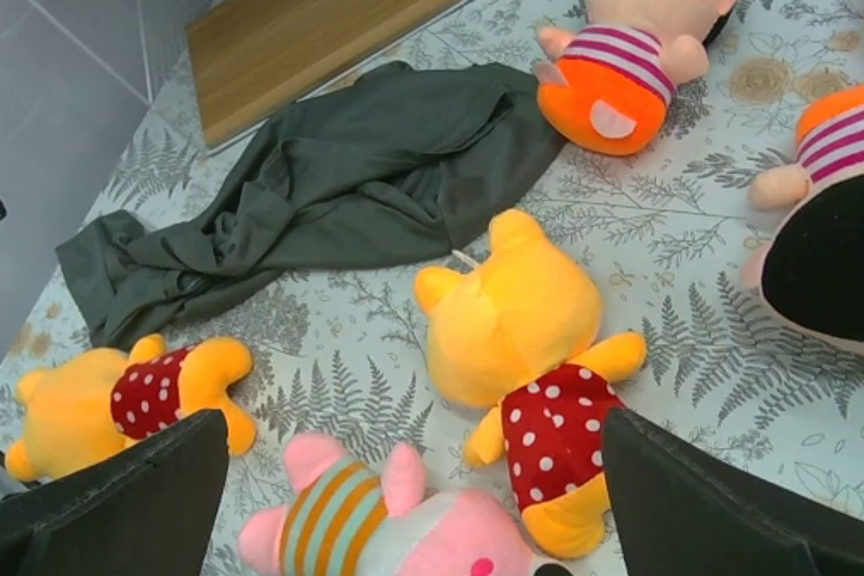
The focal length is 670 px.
Looking at this photo, which direction (right or left) should the gripper shift to line up with the dark grey cloth @ (x=387, y=171)? left
Does the striped shirt @ (x=338, y=512) need to move down or up in the image so that it reaches the dark grey cloth @ (x=387, y=171)? up
Is the striped shirt @ (x=338, y=512) to the right of the tool center point of the end effector? no
